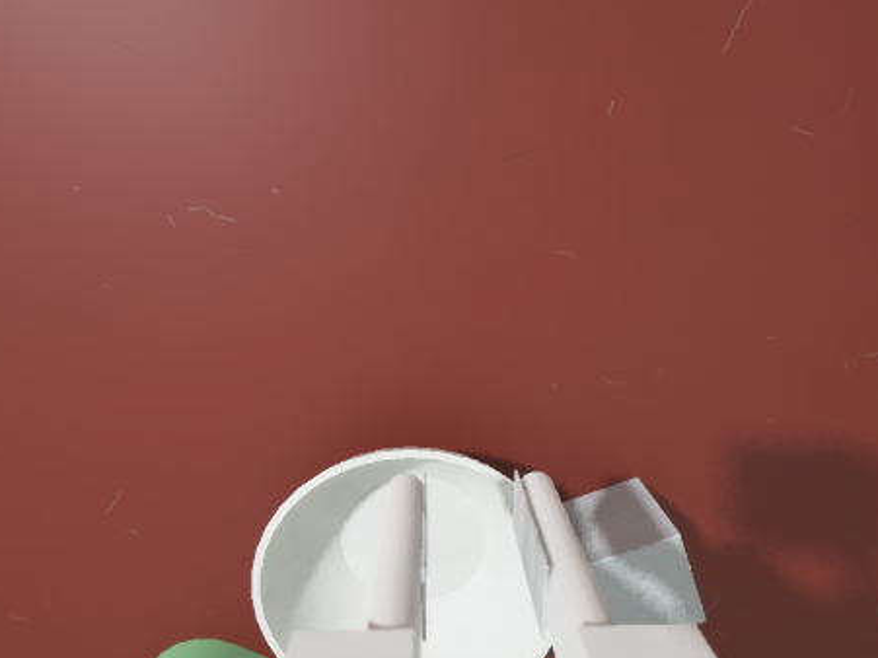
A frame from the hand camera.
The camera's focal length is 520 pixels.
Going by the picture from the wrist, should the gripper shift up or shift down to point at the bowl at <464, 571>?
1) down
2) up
1) down
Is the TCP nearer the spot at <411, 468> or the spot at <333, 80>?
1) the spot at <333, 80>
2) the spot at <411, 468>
2) the spot at <411, 468>
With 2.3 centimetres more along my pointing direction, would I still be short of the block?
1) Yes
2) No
1) Yes
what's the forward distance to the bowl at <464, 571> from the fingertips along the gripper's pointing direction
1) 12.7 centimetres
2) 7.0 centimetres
2) 7.0 centimetres
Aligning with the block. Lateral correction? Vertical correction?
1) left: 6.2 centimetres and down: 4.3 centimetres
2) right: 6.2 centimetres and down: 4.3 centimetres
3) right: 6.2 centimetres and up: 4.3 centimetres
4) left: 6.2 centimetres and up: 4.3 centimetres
2) right: 6.2 centimetres and down: 4.3 centimetres
